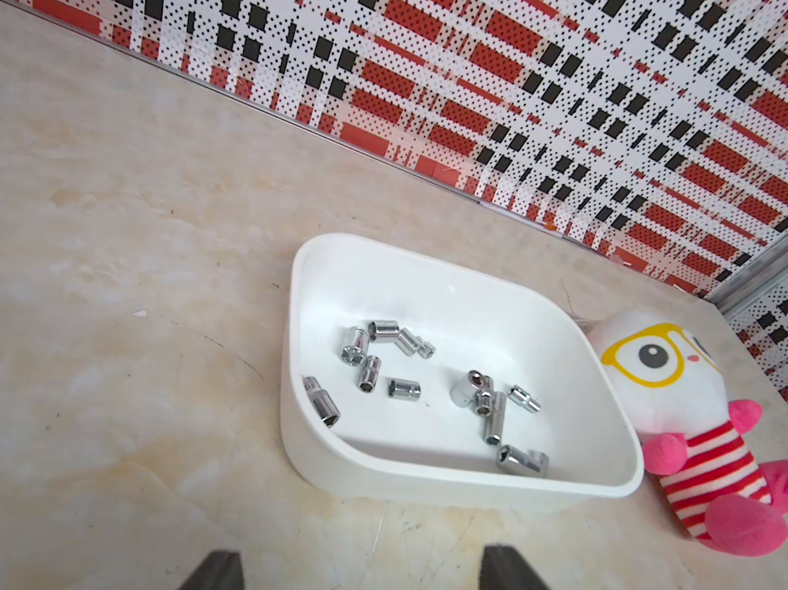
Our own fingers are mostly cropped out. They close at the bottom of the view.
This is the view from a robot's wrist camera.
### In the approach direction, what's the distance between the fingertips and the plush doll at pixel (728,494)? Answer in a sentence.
The forward offset of the plush doll at pixel (728,494) from the gripper's fingertips along the tool axis is 17.1 cm.

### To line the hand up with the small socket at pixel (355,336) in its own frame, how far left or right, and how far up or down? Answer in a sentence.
The in-plane displacement from the gripper axis to the small socket at pixel (355,336) amounts to 0.2 cm to the left and 6.2 cm down.

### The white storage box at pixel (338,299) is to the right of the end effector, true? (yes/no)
No.

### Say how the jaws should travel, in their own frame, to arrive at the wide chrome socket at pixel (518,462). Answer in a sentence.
The TCP reaches the wide chrome socket at pixel (518,462) after a tool-frame translation of 11.5 cm to the right, 13.5 cm down and 17.4 cm forward.

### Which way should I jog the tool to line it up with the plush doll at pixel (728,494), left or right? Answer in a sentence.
With respect to the fingers, the plush doll at pixel (728,494) is located on the right.

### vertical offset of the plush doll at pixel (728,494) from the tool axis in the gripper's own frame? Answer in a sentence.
In the gripper frame, the vertical correction needed to align with the plush doll at pixel (728,494) is 16.2 cm down.

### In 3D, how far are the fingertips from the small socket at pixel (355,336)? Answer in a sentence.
The distance from the fingertips to the small socket at pixel (355,336) is 22.5 cm.

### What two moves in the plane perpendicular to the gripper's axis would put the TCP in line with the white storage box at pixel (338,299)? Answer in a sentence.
The alignment correction needed for the white storage box at pixel (338,299) in the tool frame is 1.6 cm to the left and 4.7 cm down.

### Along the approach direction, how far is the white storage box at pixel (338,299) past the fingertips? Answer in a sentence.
Depth-wise, along the approach, the white storage box at pixel (338,299) lies in front of the fingers by 24.6 cm.

